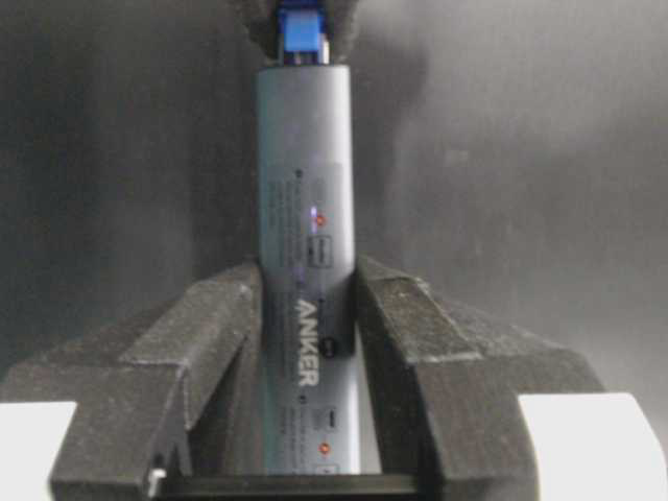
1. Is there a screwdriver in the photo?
No
2. Which one's nearer, the spot at pixel column 268, row 193 or the spot at pixel column 654, row 136?
spot at pixel column 268, row 193
3. Between the spot at pixel column 607, row 86 and the hub seen at column 305, row 210, which is further from where the shot was taken?
spot at pixel column 607, row 86
4. Hey, which is nearer the camera, the spot at pixel column 496, row 204 or the spot at pixel column 302, row 177?
spot at pixel column 302, row 177
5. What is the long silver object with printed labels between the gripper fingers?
An Anker USB hub
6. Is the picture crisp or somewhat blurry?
Somewhat blurry and grainy
